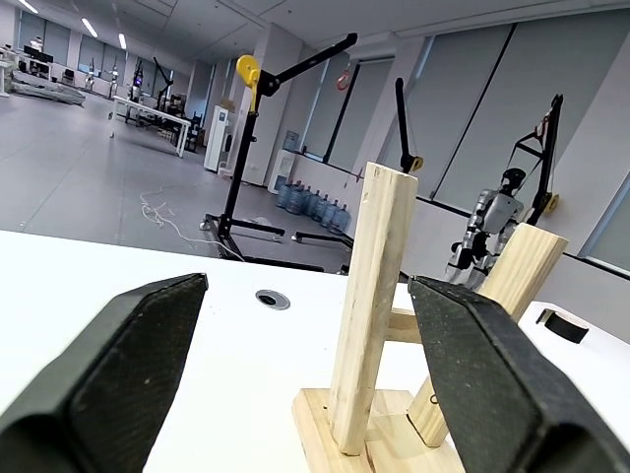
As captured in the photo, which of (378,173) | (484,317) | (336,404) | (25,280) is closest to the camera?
(484,317)

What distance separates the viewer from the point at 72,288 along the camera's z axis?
34.3cm

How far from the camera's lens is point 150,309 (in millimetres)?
68

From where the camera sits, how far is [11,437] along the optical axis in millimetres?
41

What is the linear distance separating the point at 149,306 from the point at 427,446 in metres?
0.256

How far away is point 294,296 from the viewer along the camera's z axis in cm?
50.9

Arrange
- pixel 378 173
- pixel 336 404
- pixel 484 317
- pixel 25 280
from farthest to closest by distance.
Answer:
pixel 25 280
pixel 336 404
pixel 378 173
pixel 484 317

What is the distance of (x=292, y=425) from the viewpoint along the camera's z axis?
275 mm

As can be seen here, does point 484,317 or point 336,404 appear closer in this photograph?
point 484,317

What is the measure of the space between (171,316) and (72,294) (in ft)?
1.145

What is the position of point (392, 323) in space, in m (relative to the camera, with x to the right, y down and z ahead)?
(0.049, 0.041, 0.187)

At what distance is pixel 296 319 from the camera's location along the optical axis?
445 millimetres

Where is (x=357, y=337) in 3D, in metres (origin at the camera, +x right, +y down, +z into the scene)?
(0.026, 0.048, 0.180)

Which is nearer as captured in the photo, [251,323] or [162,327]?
[162,327]

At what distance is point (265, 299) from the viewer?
46.8cm

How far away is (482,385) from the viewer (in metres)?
0.062

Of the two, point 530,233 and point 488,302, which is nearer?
point 488,302

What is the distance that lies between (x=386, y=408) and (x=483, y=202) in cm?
187.6

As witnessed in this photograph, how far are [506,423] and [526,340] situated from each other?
0.017 metres

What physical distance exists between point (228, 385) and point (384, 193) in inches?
9.57

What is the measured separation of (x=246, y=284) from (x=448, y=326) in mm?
440

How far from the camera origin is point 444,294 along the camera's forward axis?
8.0 centimetres

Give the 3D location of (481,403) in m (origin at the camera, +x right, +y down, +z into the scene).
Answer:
(0.035, 0.030, 0.062)
